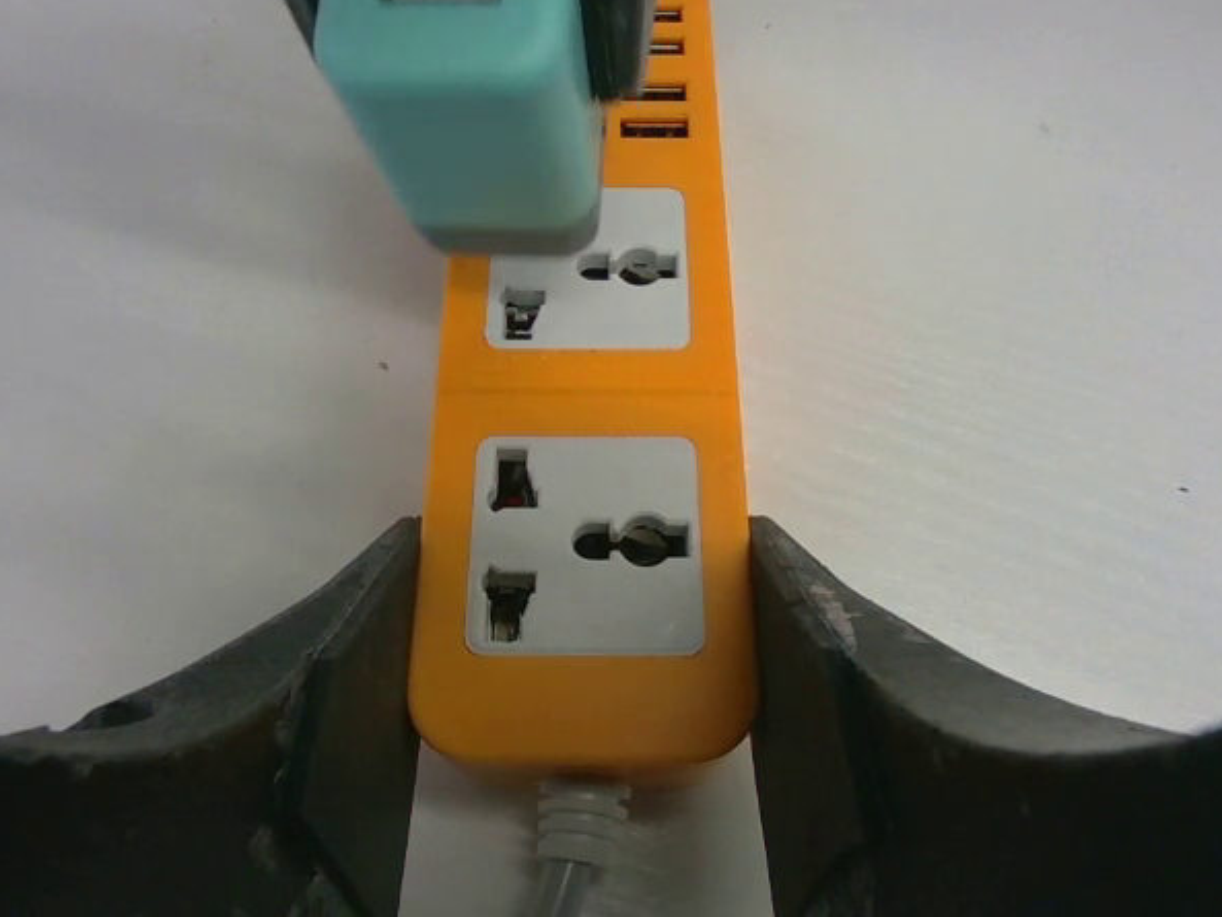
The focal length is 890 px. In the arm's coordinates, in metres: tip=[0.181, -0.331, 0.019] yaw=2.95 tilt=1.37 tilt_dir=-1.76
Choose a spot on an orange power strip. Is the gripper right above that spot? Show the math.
Orange power strip: pixel (580, 398)
Spot straight below the gripper: (590, 536)
Error right in the picture ~ -0.002 m
Error up in the picture ~ 0.015 m
Picture right, in the arm's axes = (cos(yaw), sin(yaw)) = (cos(2.95), sin(2.95)) = (-0.982, 0.190)
Picture up, in the arm's axes = (-sin(yaw), cos(yaw)) = (-0.190, -0.982)
Move = error right * picture right + error up * picture up = -0.002 * (-0.982, 0.190) + 0.015 * (-0.190, -0.982) = (-0.001, -0.015) m
Target = tip + move = (0.181, -0.331) + (-0.001, -0.015) = (0.180, -0.346) m
Length of the move = sqrt((-0.001)**2 + (-0.015)**2) = 0.015 m
Lined up (within 0.02 m)? 0.015 < 0.02, so yes
